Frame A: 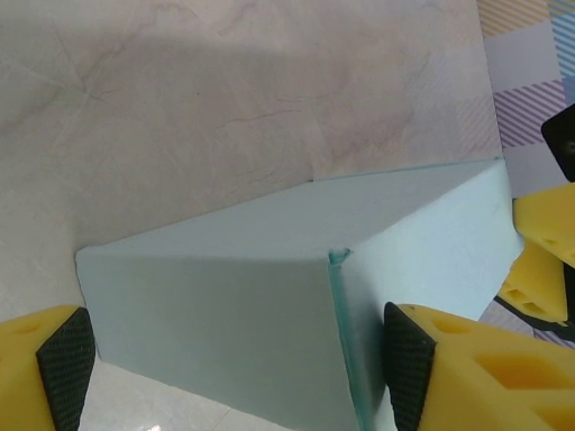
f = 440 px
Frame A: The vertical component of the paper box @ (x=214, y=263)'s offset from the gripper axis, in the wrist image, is 0.5 cm up.
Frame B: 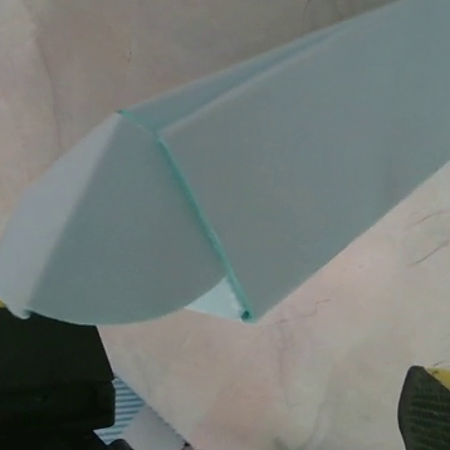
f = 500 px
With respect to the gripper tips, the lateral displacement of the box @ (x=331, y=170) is 2.9 cm to the right.
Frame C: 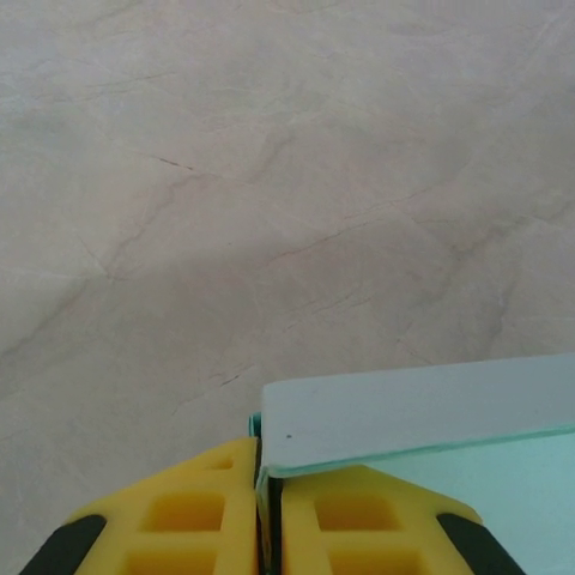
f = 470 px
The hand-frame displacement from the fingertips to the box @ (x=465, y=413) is 3.4 cm to the right, 1.7 cm up and 0.5 cm back.
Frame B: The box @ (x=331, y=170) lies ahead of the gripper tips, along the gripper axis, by 3.0 cm.
